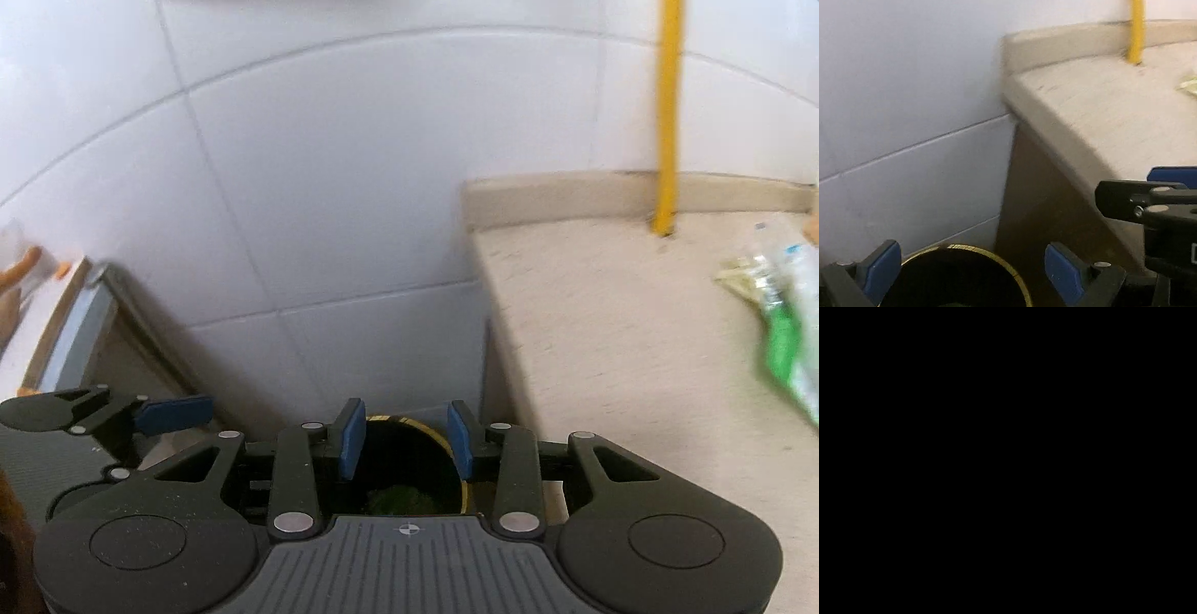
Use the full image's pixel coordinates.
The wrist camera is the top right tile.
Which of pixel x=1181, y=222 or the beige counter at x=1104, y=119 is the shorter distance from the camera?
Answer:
pixel x=1181, y=222
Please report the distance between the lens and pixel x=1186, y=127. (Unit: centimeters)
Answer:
around 31.0 cm
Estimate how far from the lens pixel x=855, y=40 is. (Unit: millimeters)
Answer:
around 233 mm
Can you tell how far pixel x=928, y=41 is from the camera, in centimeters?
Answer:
around 27.5 cm
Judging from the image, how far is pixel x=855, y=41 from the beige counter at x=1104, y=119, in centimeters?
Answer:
around 24.1 cm
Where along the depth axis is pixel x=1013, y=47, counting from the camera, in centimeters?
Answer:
around 31.8 cm
